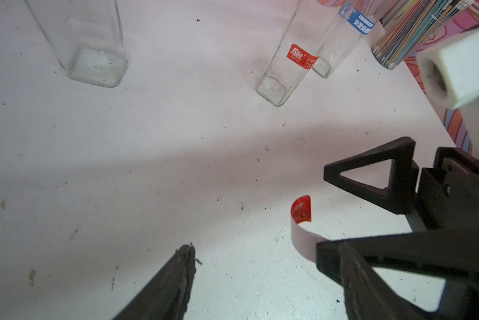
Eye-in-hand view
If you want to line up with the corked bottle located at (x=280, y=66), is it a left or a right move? That's right.
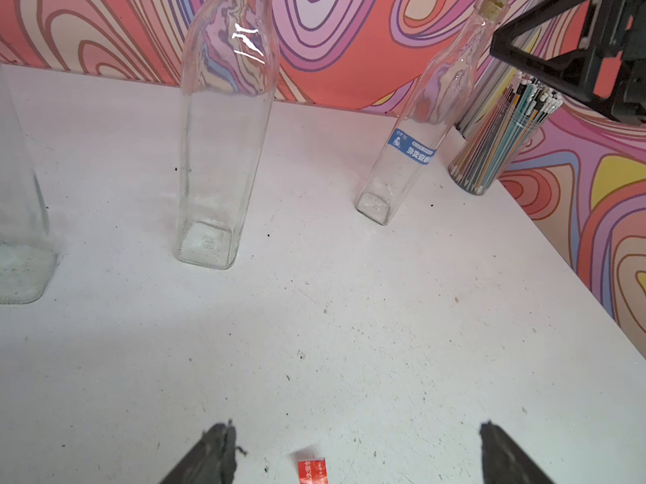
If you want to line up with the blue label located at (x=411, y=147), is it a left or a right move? That's right.
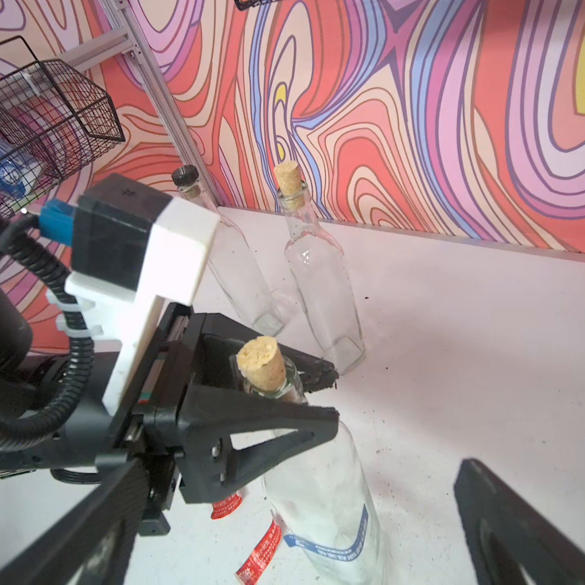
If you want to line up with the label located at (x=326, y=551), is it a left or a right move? That's right.
